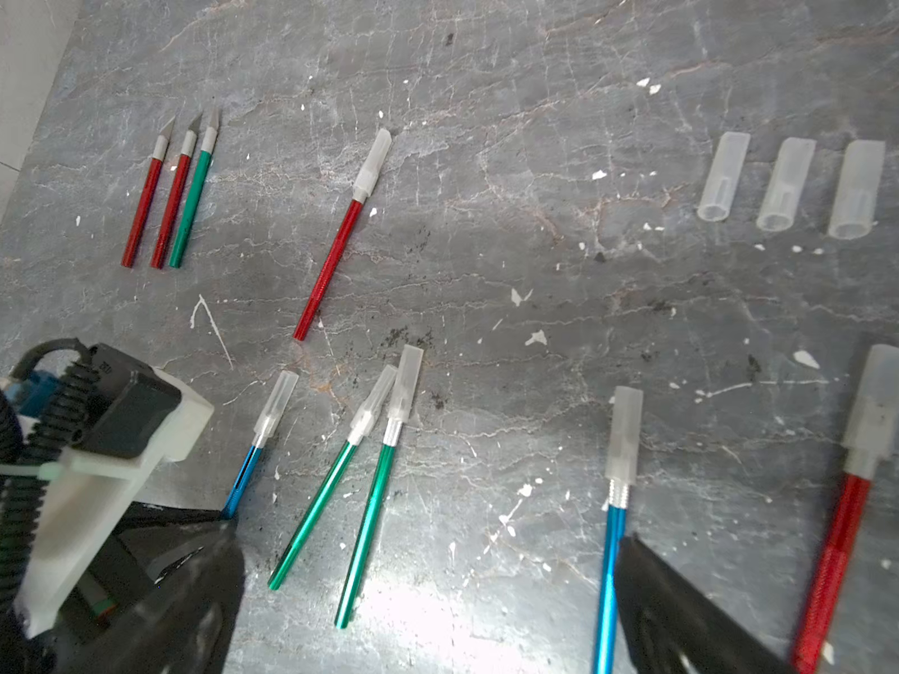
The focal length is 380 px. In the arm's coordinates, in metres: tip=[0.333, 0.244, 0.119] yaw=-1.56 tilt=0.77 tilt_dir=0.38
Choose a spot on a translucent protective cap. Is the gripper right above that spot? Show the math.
Translucent protective cap: at (721, 183)
Spot straight below the gripper: (504, 495)
Gap right in the picture ≈ 0.107 m
Gap up in the picture ≈ 0.133 m
Picture right, in the arm's axes = (cos(yaw), sin(yaw)) = (cos(-1.56), sin(-1.56)) = (0.011, -1.000)
Picture up, in the arm's axes = (-sin(yaw), cos(yaw)) = (1.000, 0.011)
Move = gap right · picture right + gap up · picture up = 0.107 · (0.011, -1.000) + 0.133 · (1.000, 0.011) = (0.134, -0.106) m
Target = tip + move = (0.333, 0.244) + (0.134, -0.106) = (0.467, 0.138) m
Distance to move = √(0.134² + (-0.106)²) = 0.171 m
Lined up (within 0.02 m)? 0.171 ≥ 0.02, so no
